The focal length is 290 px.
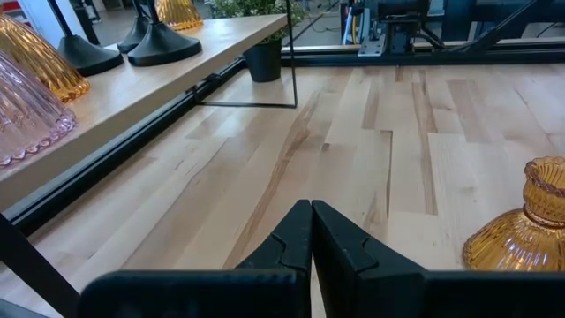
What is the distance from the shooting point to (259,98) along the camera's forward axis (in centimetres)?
54.5

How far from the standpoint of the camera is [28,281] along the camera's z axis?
12.6 centimetres

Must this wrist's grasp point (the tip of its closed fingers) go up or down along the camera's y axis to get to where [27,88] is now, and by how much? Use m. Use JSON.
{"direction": "up", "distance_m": 0.056}

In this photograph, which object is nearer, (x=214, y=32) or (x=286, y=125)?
(x=214, y=32)

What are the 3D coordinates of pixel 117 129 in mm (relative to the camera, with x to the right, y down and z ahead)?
(-99, -19, 168)

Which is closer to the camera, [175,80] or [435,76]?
[175,80]

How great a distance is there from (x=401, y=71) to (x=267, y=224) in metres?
0.454

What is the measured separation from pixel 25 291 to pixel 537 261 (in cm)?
39.5

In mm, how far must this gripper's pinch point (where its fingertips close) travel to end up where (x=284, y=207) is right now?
189

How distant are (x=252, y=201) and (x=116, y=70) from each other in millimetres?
179

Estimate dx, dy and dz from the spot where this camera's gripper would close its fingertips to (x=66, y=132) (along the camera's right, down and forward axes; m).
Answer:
(-0.126, -0.035, 0.040)

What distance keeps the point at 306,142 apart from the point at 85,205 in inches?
11.23

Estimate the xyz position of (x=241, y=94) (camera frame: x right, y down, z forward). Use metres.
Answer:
(-0.087, -0.136, 0.574)

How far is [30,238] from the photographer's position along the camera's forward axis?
301 millimetres

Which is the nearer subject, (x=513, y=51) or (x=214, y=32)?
(x=214, y=32)

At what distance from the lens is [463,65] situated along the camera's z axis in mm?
563

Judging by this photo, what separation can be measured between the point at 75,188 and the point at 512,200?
0.484 metres

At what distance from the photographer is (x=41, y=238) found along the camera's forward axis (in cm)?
29.9

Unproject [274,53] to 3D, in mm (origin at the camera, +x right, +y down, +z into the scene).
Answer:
(-22, -225, 595)

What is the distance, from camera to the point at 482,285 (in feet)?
0.116

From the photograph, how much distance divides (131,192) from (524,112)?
1.754 ft

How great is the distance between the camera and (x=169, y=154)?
41.3 centimetres

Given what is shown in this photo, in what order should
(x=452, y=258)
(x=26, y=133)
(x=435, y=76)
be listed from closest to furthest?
(x=26, y=133), (x=452, y=258), (x=435, y=76)

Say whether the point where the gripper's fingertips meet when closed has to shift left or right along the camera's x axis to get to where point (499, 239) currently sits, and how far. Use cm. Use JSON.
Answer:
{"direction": "right", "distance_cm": 14.0}

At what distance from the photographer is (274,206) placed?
0.299 m

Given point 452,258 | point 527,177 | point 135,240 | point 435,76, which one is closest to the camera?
point 527,177

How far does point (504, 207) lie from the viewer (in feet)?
0.863
